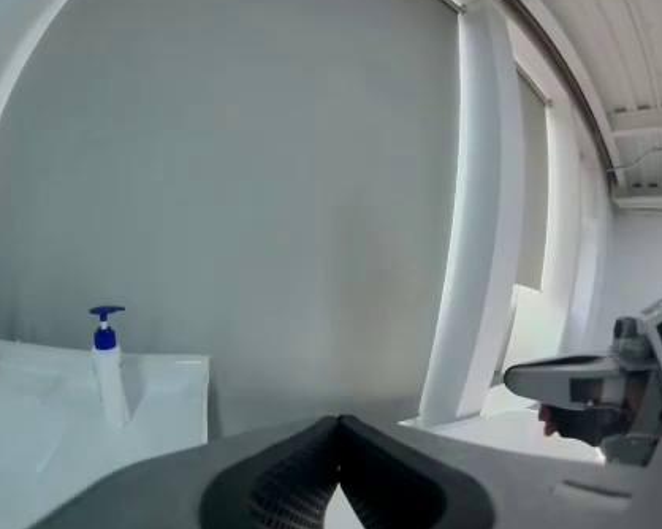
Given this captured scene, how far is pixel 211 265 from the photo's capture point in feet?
1.756

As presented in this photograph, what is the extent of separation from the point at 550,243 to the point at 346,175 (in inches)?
60.63

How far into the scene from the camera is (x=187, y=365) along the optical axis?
38.3 centimetres

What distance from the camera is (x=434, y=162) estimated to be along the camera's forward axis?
0.824m

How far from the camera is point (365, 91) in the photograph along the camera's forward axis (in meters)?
0.695

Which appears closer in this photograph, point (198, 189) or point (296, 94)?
point (198, 189)

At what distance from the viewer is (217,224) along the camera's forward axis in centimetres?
54.0

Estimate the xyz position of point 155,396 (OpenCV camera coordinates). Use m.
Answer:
(-0.291, 0.206, 0.305)

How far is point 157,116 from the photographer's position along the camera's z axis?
47.0cm

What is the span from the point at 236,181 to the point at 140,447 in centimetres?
55.2

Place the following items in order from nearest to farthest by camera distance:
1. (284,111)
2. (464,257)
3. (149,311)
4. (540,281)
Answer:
(149,311) < (284,111) < (464,257) < (540,281)

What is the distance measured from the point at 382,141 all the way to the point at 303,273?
0.484 m

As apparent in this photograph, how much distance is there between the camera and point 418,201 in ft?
2.600

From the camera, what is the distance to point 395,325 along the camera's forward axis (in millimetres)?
767

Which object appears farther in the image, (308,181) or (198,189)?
(308,181)

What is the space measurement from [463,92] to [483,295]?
35.64 inches

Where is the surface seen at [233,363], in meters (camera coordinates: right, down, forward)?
(-0.252, 0.247, 0.553)
